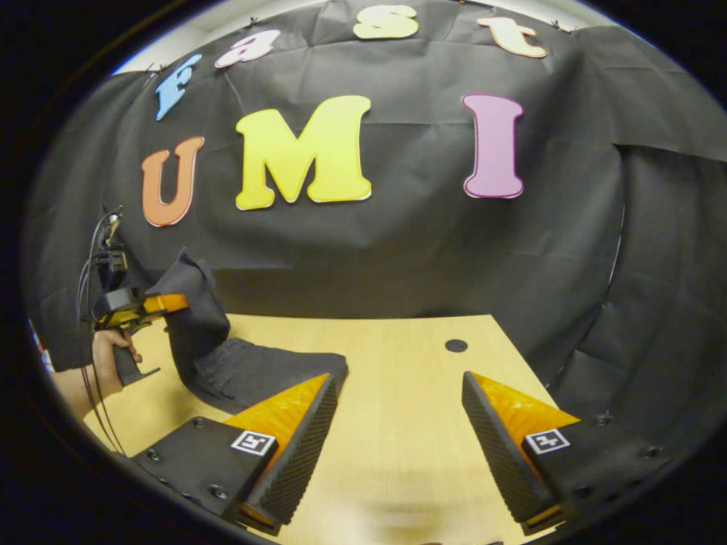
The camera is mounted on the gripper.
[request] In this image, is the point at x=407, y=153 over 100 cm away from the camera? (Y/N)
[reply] N.
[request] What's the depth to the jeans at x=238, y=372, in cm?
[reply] From where the picture was taken, the jeans at x=238, y=372 is about 48.6 cm away.
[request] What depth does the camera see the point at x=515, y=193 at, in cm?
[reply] The point at x=515, y=193 sits 51.9 cm from the camera.
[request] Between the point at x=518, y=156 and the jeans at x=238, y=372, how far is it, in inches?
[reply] The point at x=518, y=156 lies at a distance from the jeans at x=238, y=372 of about 34.1 in.
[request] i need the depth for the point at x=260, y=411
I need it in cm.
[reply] From where the picture was taken, the point at x=260, y=411 is about 9.8 cm away.
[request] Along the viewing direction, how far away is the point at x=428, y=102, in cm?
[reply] The distance from the camera to the point at x=428, y=102 is 49.5 cm.
